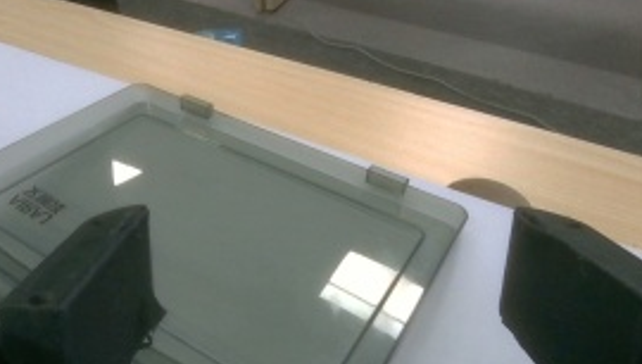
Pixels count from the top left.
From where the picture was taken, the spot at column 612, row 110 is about 57.5 in away.
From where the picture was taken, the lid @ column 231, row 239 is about 9.1 in away.
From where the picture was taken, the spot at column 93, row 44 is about 15.5 in away.
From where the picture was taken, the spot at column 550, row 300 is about 3.5 in away.
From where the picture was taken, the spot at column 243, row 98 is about 13.7 in away.
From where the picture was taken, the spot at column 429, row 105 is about 13.7 in away.
